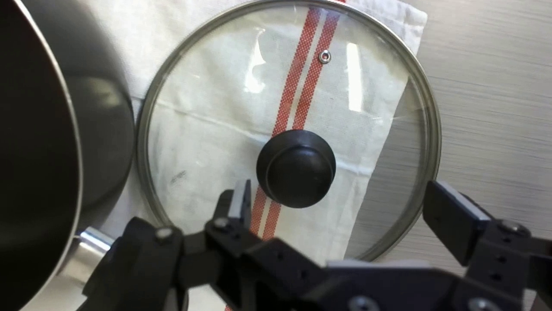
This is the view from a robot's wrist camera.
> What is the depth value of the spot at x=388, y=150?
28 cm
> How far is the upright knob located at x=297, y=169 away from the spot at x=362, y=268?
13 cm
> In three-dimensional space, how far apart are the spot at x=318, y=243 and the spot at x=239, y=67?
18 cm
